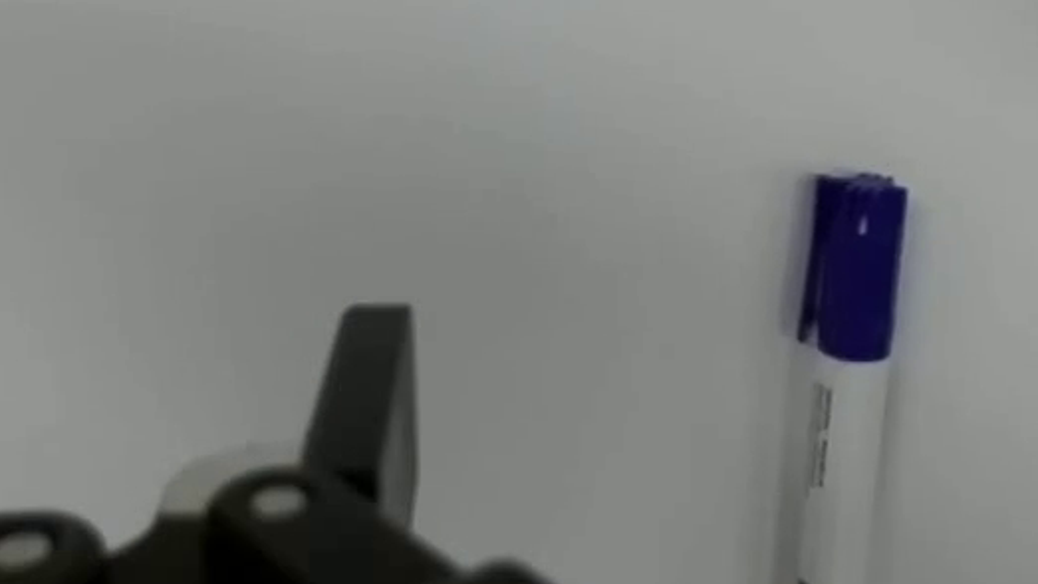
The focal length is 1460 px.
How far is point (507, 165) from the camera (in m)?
0.312
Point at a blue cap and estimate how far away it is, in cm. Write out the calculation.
Position in the image: (854, 257)
Endpoints: (842, 360), (862, 174)
Size in the image = √((862 - 842)² + (360 - 174)²) = 187 px
True size ≈ 4.0 cm
Distance from the camera = focal length × true size / size in the image = 1460 × 4.0 / 187 = 31.2 cm
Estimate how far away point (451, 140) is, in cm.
31.1
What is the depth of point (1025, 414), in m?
0.316
